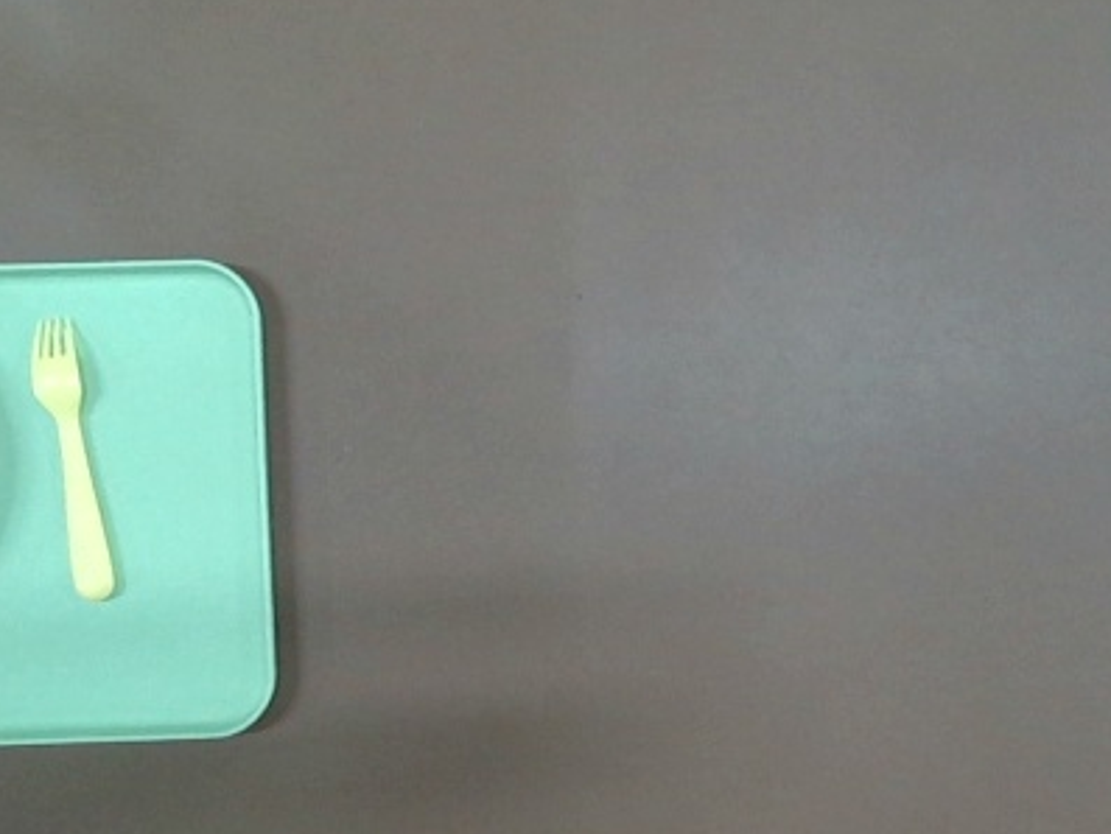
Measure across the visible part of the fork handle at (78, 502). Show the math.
Actual size ≈ 10.2 cm
Endpoints: (62, 422), (98, 600)
Apparent size = √((98 - 62)² + (600 - 422)²) = 182 px
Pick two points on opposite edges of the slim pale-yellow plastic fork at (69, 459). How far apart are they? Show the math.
Actual size ≈ 16.0 cm
Endpoints: (46, 319), (93, 601)
Apparent size = √((93 - 46)² + (601 - 319)²) = 286 px
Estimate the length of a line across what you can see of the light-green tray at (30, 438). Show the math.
Actual size ≈ 26.9 cm
Endpoints: (27, 267), (38, 743)
Apparent size = √((38 - 27)² + (743 - 267)²) = 476 px
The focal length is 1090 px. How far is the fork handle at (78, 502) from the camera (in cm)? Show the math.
Depth = focal length · actual size / apparent size = 1090 · 10.2 / 182 = 61.1 cm
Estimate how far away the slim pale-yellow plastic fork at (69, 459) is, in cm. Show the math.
Depth = focal length · actual size / apparent size = 1090 · 16.0 / 286 = 61.0 cm
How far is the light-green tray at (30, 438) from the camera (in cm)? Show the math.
Depth = focal length · actual size / apparent size = 1090 · 26.9 / 476 = 61.6 cm
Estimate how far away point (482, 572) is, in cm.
61.6
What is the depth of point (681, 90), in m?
0.61
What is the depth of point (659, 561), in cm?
61.9
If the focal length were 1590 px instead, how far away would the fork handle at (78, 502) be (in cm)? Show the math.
Depth = focal length · actual size / apparent size = 1590 · 10.2 / 182 = 89.1 cm
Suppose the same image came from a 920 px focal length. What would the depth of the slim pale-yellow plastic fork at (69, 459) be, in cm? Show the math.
Depth = focal length · actual size / apparent size = 920 · 16.0 / 286 = 51.5 cm
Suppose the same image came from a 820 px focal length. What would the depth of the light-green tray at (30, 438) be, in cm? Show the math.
Depth = focal length · actual size / apparent size = 820 · 26.9 / 476 = 46.3 cm
